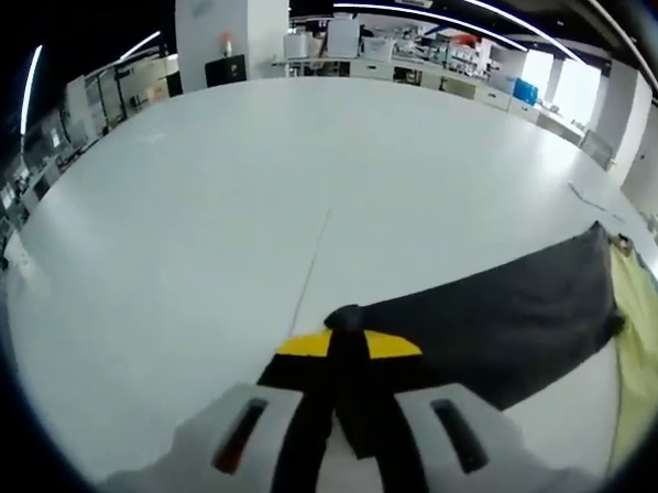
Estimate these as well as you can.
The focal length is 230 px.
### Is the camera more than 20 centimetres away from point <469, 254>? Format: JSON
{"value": false}

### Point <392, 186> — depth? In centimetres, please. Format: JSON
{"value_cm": 22.3}

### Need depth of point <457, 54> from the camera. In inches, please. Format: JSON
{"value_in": 133.2}

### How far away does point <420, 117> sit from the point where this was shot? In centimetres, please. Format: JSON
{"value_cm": 38.9}

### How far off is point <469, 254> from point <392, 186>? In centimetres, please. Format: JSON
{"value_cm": 10.3}

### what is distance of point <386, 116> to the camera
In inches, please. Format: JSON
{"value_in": 14.8}

